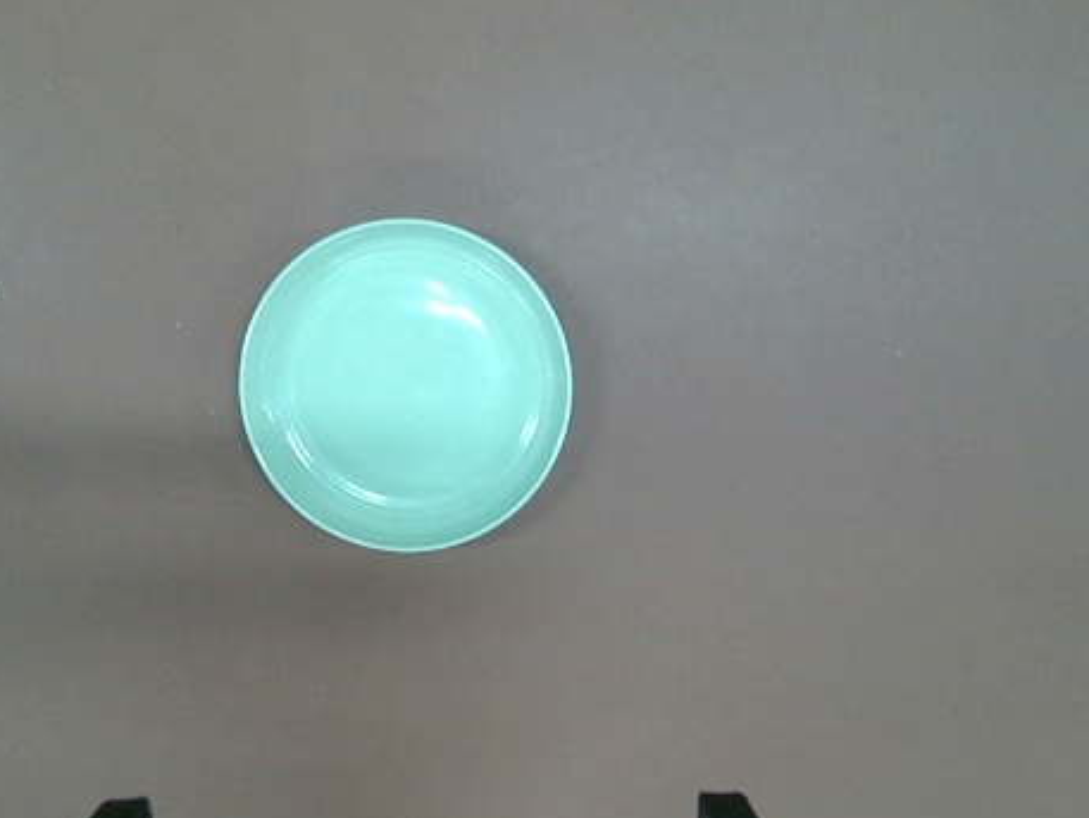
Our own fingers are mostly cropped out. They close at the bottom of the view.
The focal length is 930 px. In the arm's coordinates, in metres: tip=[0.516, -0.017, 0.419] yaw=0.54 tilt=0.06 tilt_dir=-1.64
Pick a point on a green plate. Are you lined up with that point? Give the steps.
Green plate: at (403, 377)
Where the gripper would land: (486, 461)
Gap right in the picture ≈ -0.050 m
Gap up in the picture ≈ 0.052 m
Picture right, in the arm's axes = (cos(yaw), sin(yaw)) = (cos(0.54), sin(0.54)) = (0.858, 0.514)
Picture up, in the arm's axes = (-sin(yaw), cos(yaw)) = (-0.514, 0.858)
Move = gap right × picture right + gap up × picture up = -0.050 × (0.858, 0.514) + 0.052 × (-0.514, 0.858) = (-0.070, 0.019) m
Target = tip + move = (0.516, -0.017) + (-0.070, 0.019) = (0.446, 0.002) m
Length of the move = √((-0.070)² + 0.019²) = 0.073 m
Lined up (within 0.02 m)? 0.073 ≥ 0.02, so no
